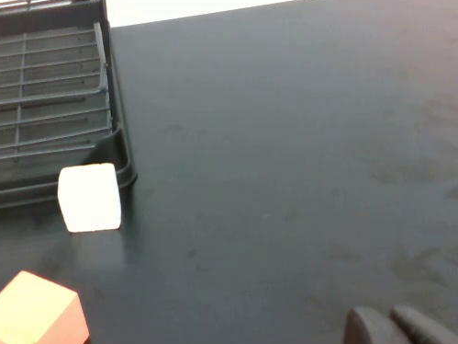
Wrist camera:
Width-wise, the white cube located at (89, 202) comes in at 0.039 m.
